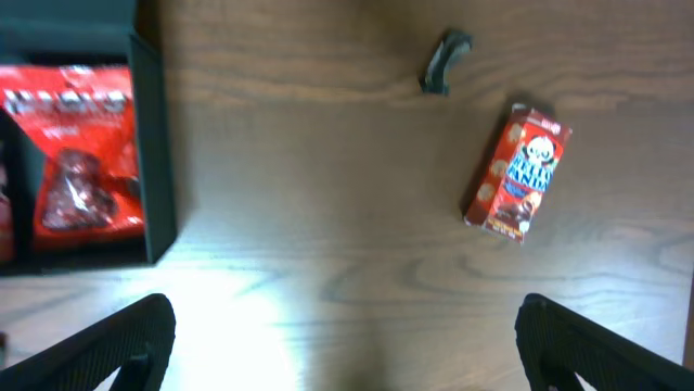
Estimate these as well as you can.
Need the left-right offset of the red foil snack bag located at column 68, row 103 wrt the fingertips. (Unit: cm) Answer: Left 22.7 cm
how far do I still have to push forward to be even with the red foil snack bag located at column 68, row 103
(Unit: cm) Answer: 21.7 cm
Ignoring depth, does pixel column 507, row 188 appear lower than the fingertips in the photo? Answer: No
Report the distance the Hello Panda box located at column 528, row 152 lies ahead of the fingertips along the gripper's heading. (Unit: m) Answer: 0.303 m
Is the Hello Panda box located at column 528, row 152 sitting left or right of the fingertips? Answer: Right
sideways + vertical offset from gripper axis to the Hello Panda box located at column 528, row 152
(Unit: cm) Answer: Right 20.4 cm, down 4.9 cm
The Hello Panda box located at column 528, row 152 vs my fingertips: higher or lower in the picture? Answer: Higher
